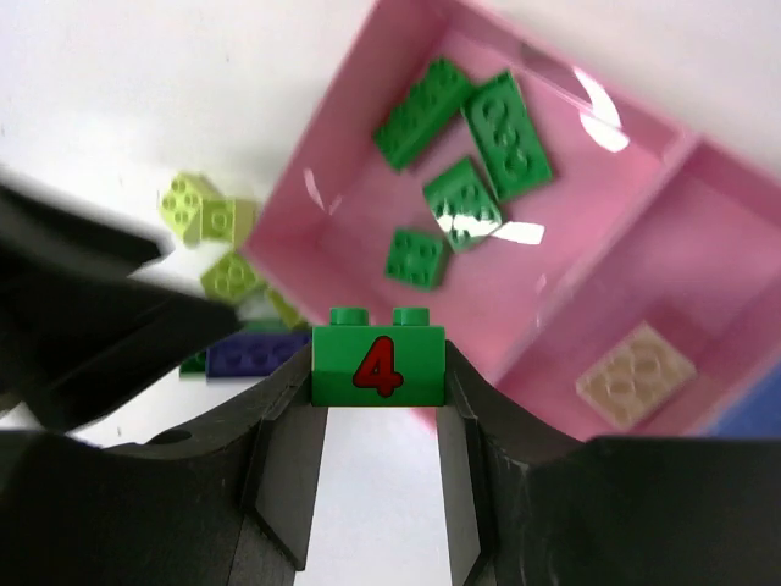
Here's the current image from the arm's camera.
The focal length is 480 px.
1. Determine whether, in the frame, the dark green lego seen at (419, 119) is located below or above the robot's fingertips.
Above
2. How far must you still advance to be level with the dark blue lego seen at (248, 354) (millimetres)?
80mm
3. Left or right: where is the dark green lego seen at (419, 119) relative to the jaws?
Right
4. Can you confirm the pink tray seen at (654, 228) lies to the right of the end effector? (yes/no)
Yes
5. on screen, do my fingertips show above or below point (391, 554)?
Above
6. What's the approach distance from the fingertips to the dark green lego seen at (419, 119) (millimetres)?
165mm
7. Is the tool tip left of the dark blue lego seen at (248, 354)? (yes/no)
No
